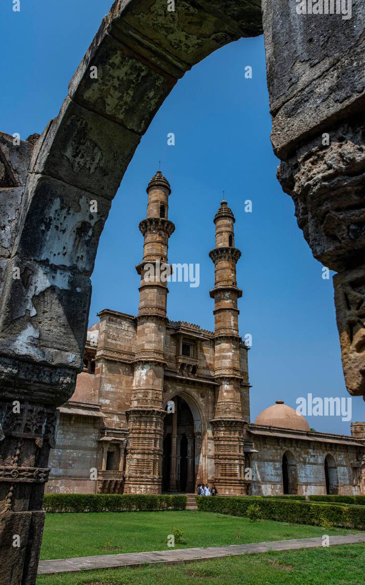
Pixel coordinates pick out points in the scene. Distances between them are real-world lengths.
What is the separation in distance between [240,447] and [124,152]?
1965 cm

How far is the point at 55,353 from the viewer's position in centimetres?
333

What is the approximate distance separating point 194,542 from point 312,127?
8995mm

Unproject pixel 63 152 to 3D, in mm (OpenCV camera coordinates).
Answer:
(-936, -1101, 3536)

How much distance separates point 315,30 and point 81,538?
923 cm

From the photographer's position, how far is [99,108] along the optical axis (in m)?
3.50

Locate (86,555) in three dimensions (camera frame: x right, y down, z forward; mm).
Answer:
(-1458, 4009, 6788)

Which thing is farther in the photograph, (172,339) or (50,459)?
(172,339)

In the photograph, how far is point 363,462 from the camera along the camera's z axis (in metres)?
25.5

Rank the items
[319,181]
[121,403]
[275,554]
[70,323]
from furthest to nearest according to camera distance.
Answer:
1. [121,403]
2. [275,554]
3. [70,323]
4. [319,181]

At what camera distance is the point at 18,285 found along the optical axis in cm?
329

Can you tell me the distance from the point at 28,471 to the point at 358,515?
40.1 feet

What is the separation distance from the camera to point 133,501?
15971 millimetres

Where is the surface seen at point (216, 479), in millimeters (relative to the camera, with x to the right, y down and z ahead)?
(1566, 8701, 20930)

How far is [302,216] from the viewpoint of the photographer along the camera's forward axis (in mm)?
1612

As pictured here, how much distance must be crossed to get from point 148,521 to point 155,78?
40.4 feet

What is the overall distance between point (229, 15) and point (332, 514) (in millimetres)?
13479

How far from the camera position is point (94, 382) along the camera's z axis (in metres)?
19.7

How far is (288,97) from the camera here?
5.64ft

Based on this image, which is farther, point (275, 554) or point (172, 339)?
point (172, 339)

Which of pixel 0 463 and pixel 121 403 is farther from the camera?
pixel 121 403

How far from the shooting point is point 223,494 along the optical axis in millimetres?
20151

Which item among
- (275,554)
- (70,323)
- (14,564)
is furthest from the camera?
(275,554)
